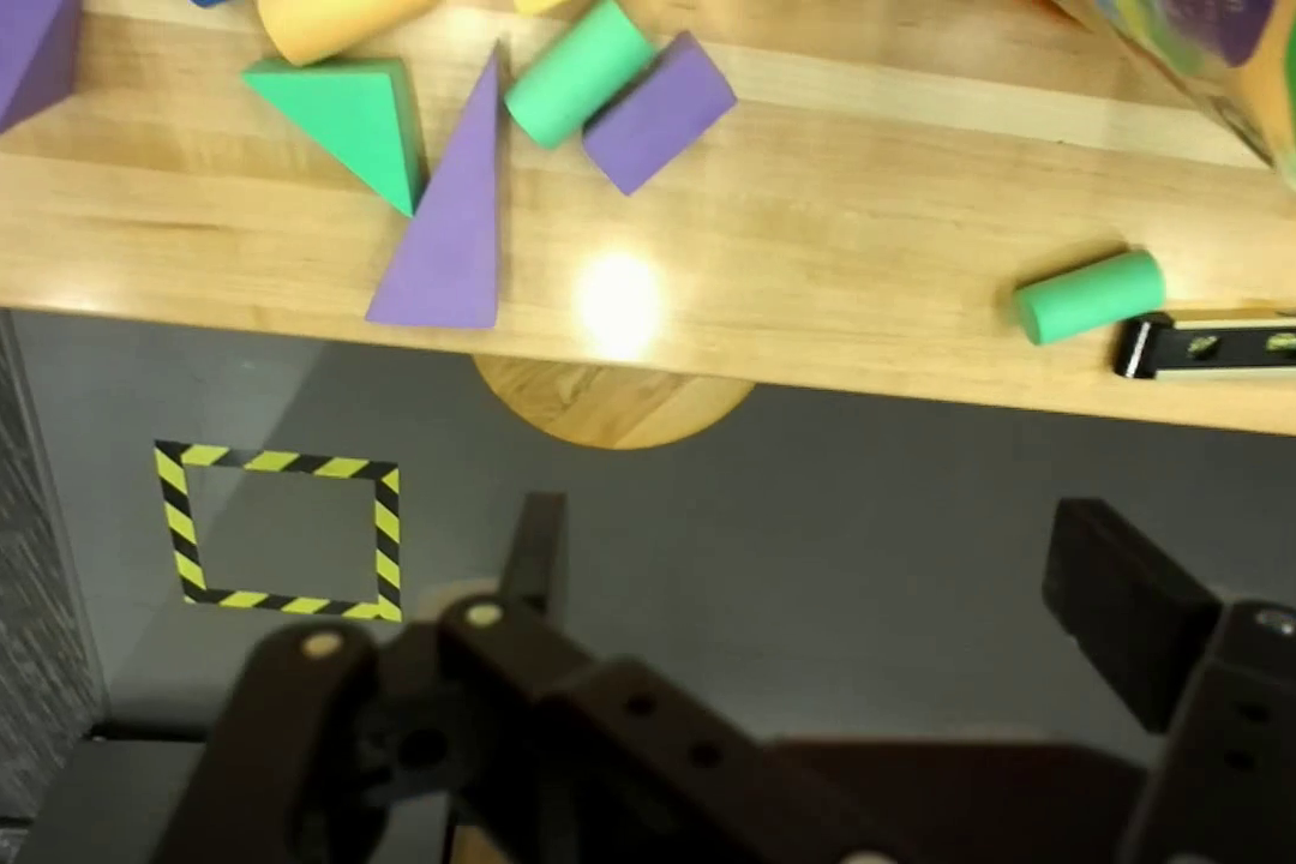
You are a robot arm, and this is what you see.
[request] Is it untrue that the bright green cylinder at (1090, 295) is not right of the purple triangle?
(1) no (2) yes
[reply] (2)
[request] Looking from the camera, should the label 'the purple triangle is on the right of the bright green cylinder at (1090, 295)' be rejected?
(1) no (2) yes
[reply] (2)
